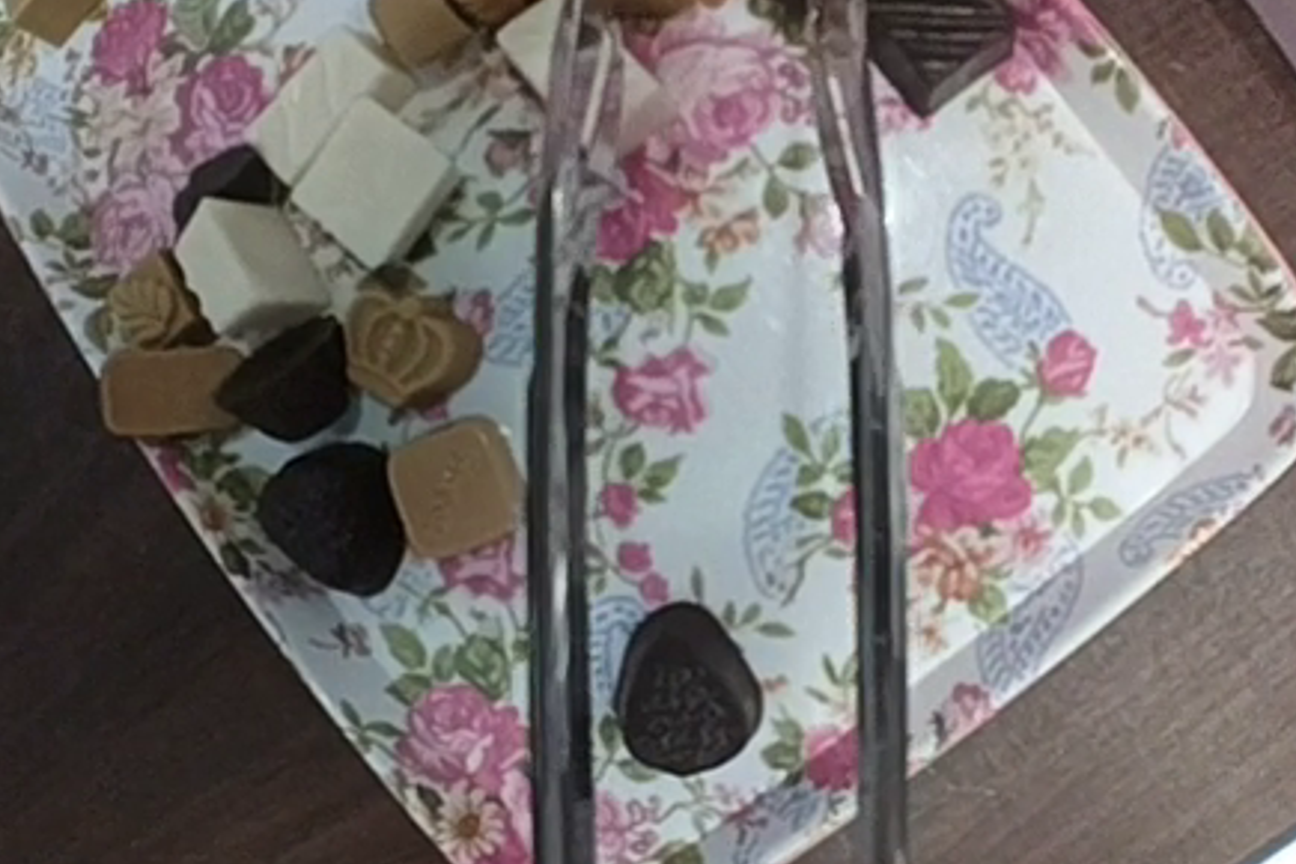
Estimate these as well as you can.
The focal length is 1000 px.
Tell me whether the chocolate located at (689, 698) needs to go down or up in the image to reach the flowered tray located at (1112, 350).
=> up
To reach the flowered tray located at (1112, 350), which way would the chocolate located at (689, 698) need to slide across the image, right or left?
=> right
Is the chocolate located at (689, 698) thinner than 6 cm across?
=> Yes.
